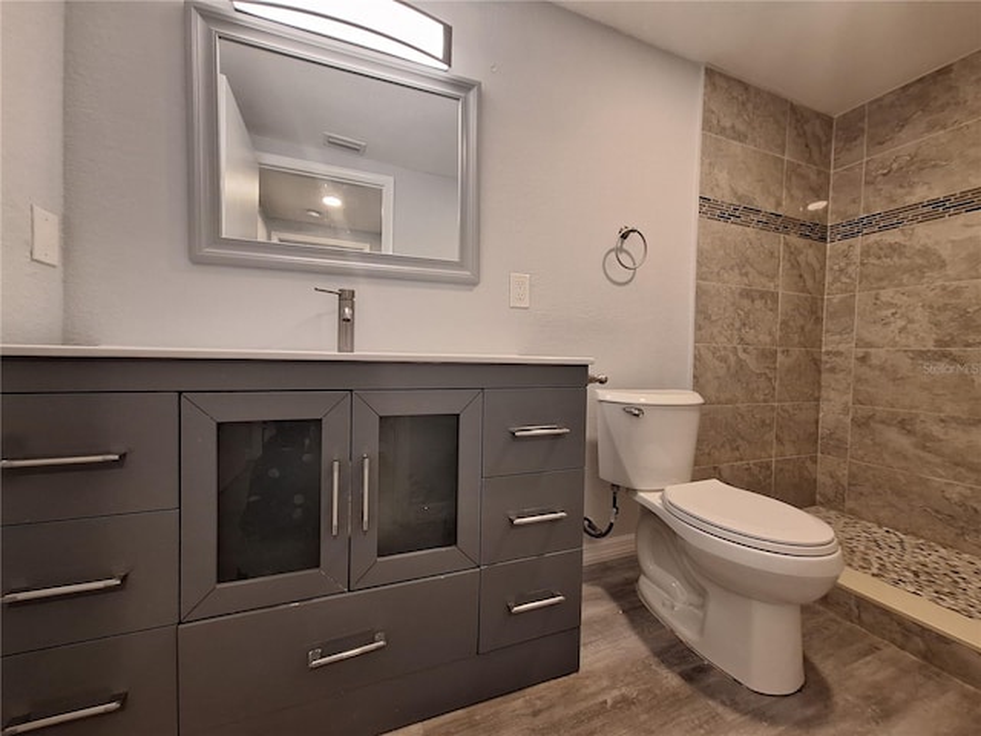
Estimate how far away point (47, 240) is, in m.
0.956
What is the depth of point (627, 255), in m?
1.703
